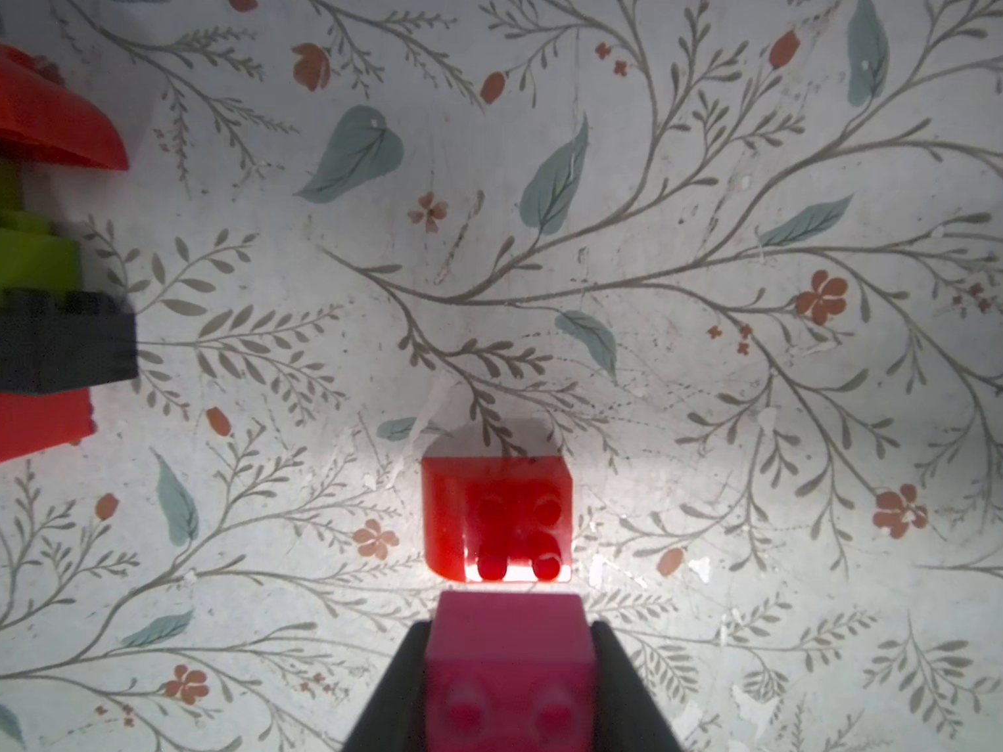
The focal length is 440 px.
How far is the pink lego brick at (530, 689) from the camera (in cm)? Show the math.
Actual size ≈ 2.9 cm
Edges: (425, 689), (595, 689)
Size in pixels = 595 - 425 = 170 px
Depth = focal length * actual size / size in pixels = 440 * 2.9 / 170 = 7.5 cm
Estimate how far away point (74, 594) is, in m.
0.152
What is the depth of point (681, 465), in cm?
14.7
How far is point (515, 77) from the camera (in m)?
0.127
